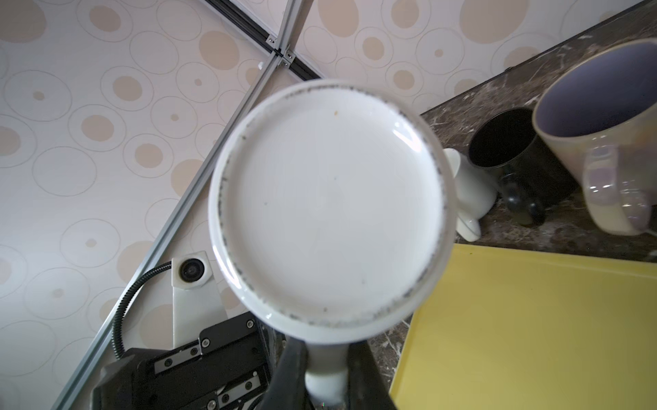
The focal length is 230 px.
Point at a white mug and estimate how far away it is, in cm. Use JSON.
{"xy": [332, 204], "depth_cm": 6.6}
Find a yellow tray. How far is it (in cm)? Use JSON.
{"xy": [532, 332], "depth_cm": 24.0}
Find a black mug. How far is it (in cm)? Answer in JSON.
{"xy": [507, 150], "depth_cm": 31.2}
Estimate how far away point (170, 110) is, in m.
0.596
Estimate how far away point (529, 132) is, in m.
0.282
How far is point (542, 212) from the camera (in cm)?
26.4
